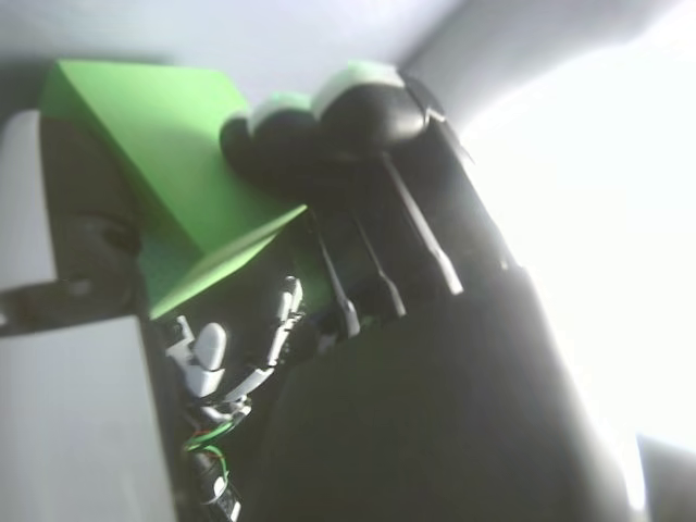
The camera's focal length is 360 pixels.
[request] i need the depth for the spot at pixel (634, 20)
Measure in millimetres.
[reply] about 285mm
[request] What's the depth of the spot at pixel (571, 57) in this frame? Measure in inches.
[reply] about 12.9in
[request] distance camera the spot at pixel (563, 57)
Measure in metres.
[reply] about 0.332m
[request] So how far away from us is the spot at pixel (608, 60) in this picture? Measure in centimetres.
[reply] about 31.5cm
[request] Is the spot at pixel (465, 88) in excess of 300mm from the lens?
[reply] yes
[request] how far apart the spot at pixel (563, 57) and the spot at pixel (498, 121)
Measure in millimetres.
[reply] about 94mm
